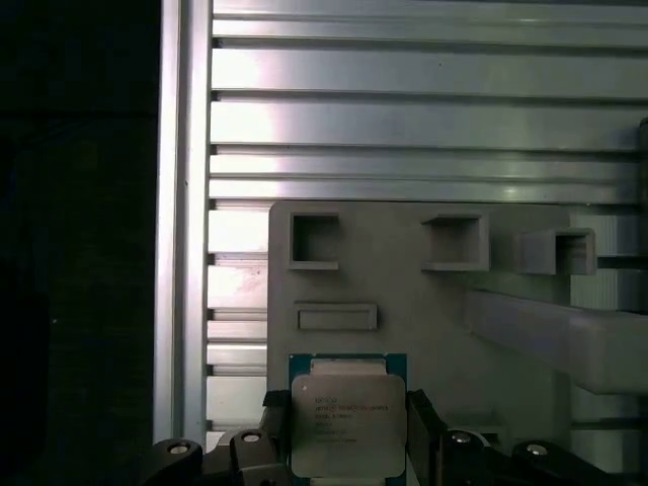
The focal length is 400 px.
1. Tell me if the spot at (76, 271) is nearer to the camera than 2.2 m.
Yes.
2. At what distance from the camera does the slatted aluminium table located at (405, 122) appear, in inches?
It's about 11.6 in away.
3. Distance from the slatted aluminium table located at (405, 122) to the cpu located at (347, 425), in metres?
0.223 m
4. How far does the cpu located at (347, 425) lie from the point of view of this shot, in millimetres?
About 146 mm.
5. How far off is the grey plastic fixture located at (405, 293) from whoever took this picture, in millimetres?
About 285 mm from the camera.
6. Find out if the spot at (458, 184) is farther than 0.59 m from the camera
No.
